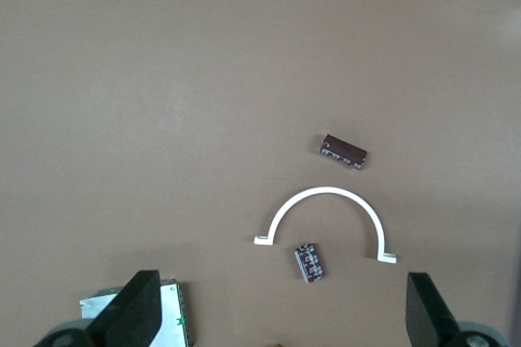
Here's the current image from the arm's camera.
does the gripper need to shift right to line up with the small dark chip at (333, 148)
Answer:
Yep
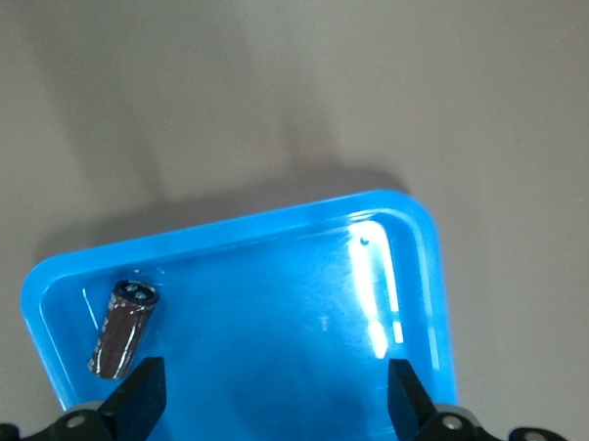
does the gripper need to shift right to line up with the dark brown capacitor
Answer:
Nope
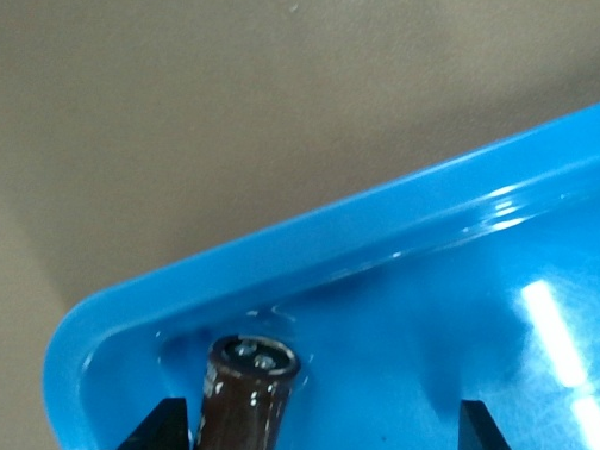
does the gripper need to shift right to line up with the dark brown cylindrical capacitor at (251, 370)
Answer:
Nope
